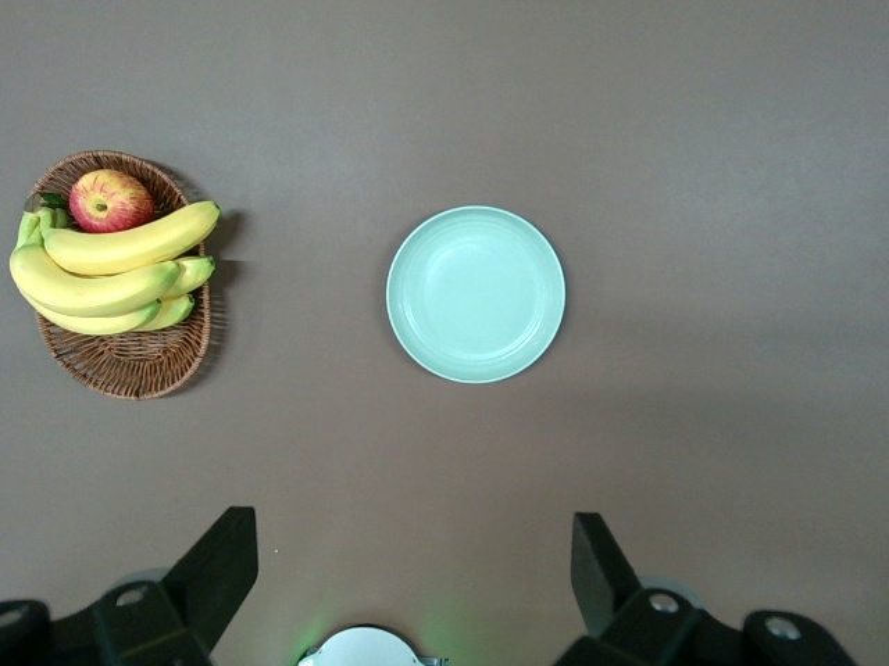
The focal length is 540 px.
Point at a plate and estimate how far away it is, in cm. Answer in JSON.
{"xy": [474, 294], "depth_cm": 62.0}
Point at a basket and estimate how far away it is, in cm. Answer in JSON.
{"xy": [132, 362], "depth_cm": 64.7}
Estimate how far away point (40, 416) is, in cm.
67.6
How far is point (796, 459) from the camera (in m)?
0.645
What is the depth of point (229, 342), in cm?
64.7
